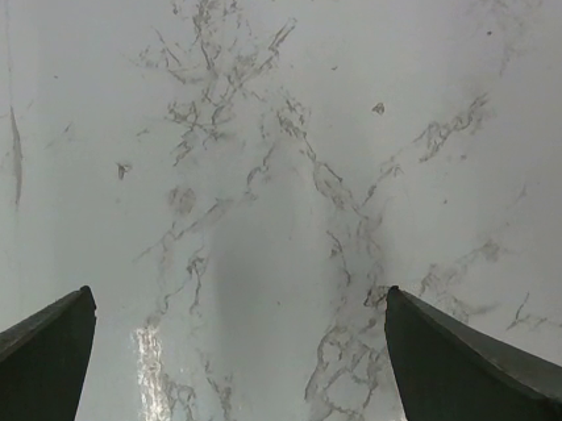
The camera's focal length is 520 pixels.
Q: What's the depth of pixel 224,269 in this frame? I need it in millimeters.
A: ~225 mm.
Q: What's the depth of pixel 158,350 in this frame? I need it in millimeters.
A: ~221 mm.
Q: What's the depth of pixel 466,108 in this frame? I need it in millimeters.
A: ~231 mm.
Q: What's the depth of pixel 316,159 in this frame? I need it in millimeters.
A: ~231 mm.
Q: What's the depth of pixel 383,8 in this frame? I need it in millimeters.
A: ~241 mm.
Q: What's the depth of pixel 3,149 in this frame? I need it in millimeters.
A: ~241 mm.
